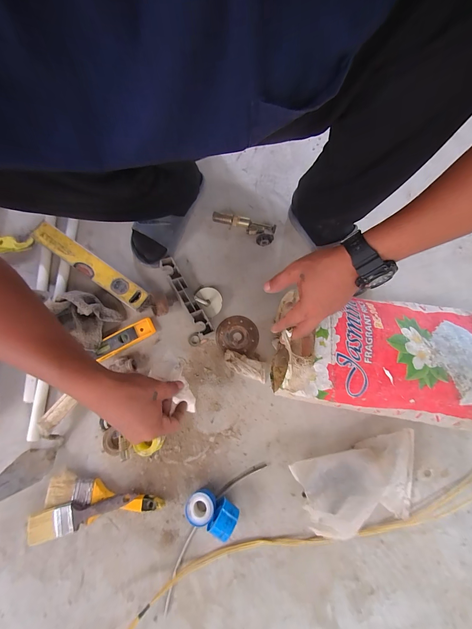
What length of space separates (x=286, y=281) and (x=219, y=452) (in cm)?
37.0

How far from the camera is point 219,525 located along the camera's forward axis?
0.43 m

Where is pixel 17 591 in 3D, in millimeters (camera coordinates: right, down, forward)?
(-398, 505, 468)

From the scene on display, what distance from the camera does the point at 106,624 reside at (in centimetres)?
45.5

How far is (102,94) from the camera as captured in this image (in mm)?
203

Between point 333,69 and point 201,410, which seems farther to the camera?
point 201,410

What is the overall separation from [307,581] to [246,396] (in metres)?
0.34

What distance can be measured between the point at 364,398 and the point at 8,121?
51.8cm

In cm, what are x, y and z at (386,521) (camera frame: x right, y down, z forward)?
(28.1, 38.5, 47.9)

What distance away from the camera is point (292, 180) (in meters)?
0.67

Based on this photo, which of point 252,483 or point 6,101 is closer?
point 6,101

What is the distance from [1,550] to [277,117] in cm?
83.5

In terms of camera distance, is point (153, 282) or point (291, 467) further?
point (153, 282)

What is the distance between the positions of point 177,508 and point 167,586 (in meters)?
0.12

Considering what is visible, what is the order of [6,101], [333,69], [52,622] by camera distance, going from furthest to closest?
[52,622]
[333,69]
[6,101]

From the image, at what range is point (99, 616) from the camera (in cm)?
45.8

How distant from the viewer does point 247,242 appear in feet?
2.01

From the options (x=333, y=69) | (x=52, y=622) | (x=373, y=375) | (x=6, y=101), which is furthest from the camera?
(x=52, y=622)

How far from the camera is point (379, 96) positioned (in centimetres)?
28.3

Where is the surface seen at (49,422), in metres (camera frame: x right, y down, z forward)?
(-0.349, 0.202, 0.481)

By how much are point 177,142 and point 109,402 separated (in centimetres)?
29.4

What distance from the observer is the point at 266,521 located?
486 millimetres

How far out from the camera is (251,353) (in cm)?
55.1
